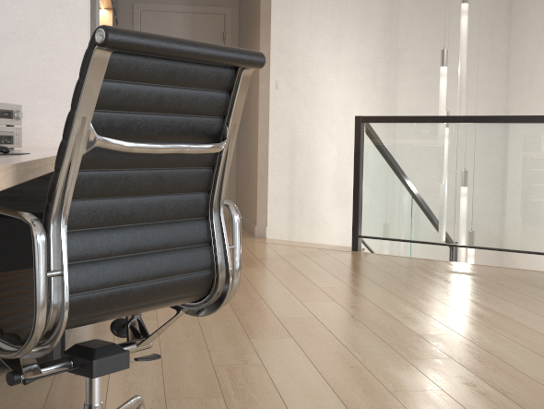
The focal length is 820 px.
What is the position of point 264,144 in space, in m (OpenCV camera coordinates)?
(-0.06, -0.50, 6.75)

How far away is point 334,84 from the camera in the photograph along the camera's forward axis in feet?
24.6

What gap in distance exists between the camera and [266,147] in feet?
22.1

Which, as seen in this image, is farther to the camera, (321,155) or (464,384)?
(321,155)

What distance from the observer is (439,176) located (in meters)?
5.68

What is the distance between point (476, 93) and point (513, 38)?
686 millimetres

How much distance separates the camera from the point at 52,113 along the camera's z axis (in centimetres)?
355

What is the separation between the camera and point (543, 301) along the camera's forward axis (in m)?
4.24

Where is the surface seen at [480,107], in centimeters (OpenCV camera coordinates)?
(222, -103, 867)

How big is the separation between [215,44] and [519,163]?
13.4 feet

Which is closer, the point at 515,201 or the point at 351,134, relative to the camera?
the point at 515,201

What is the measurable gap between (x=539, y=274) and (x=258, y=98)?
2.78m

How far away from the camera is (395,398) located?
2.58 m

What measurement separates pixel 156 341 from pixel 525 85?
6146 millimetres

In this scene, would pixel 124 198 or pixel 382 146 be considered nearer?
pixel 124 198

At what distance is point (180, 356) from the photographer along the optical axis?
3032mm

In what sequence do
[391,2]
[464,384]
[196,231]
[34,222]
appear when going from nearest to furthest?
[34,222], [196,231], [464,384], [391,2]

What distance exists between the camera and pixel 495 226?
5.46m

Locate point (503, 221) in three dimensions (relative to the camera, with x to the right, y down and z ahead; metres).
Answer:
(1.54, 0.11, 5.42)

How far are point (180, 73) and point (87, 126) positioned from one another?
247mm

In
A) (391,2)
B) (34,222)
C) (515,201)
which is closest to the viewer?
(34,222)

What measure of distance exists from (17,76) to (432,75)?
5.81 meters

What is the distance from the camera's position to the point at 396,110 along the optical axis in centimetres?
852
